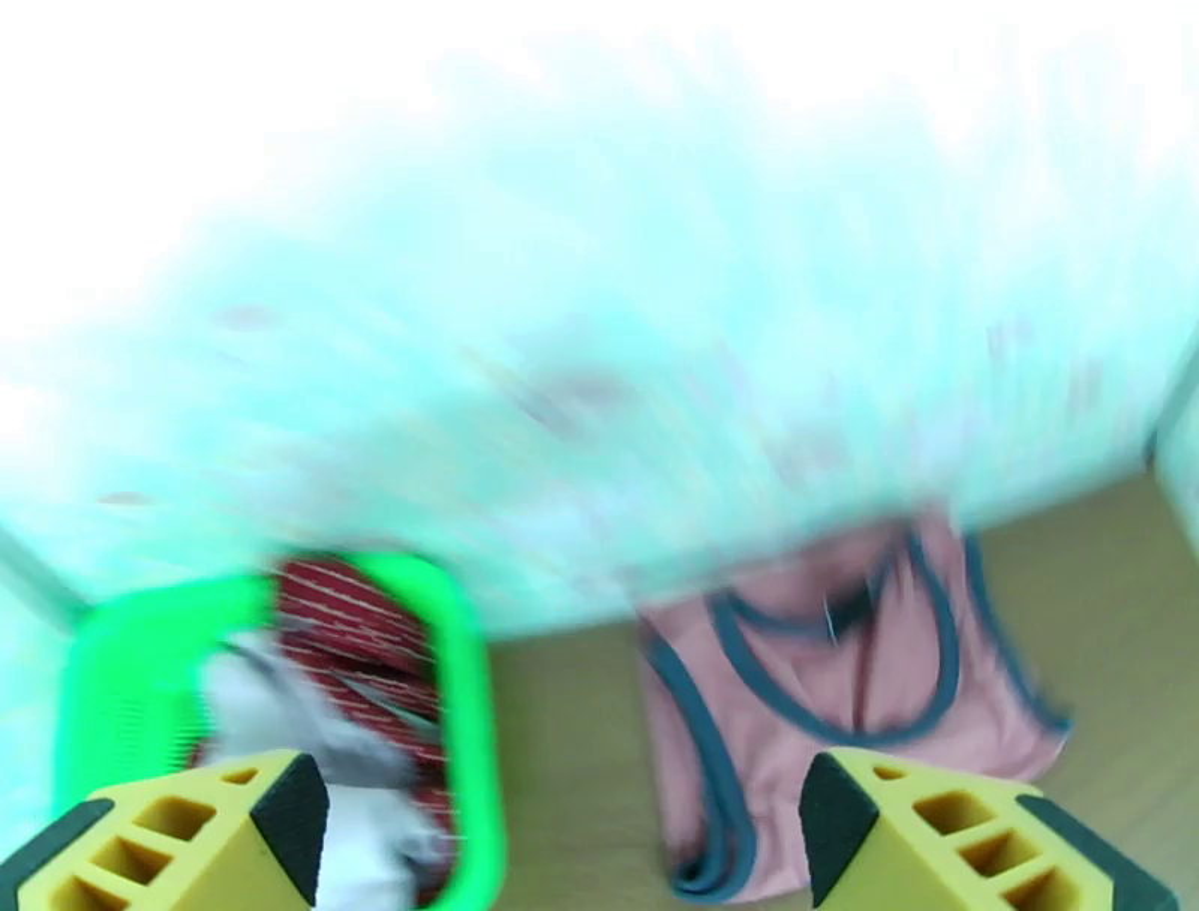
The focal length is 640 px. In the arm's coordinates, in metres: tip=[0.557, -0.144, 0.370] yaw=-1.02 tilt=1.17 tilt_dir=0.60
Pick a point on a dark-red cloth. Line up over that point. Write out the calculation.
Dark-red cloth: pixel (354, 628)
Going straight down, the gripper lands at: (632, 874)
Error right in the image ≈ -0.177 m
Error up in the image ≈ 0.153 m
Image right, in the arm's axes = (cos(yaw), sin(yaw)) = (cos(-1.02), sin(-1.02)) = (0.523, -0.852)
Image up, in the arm's axes = (-sin(yaw), cos(yaw)) = (0.852, 0.523)
Move = error right × image right + error up × image up = -0.177 × (0.523, -0.852) + 0.153 × (0.852, 0.523) = (0.038, 0.231) m
Target = tip + move = (0.557, -0.144) + (0.038, 0.231) = (0.595, 0.087) m
Distance to move = √(0.038² + 0.231²) = 0.234 m
Lined up already (within 0.02 m)? 0.234 ≥ 0.02, so no
